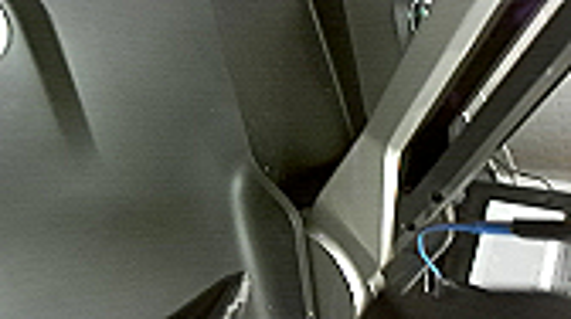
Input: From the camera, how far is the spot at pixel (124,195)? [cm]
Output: Roughly 21.6 centimeters.
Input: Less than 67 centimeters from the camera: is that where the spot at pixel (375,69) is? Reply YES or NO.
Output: YES
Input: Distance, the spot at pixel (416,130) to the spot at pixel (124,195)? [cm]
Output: Best guess: 20.8 centimeters.
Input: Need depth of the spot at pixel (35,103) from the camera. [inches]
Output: I'd say 7.3 inches.
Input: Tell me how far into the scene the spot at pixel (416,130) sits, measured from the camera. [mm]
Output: Somewhere near 206 millimeters.
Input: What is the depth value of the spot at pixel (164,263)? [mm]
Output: The depth is 233 millimeters.
